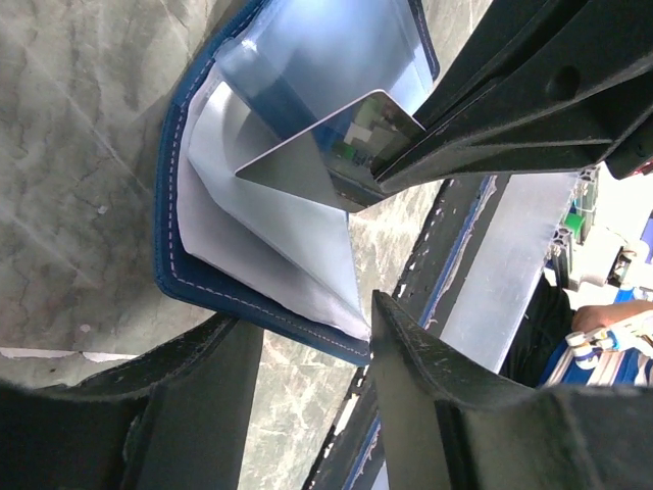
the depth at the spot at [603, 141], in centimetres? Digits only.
13.9
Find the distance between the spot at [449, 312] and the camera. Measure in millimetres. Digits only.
391
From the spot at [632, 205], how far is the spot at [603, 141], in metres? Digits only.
2.427
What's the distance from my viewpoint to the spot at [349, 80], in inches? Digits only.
6.5
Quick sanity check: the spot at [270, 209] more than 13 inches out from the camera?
No.
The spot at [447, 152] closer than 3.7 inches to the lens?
No.
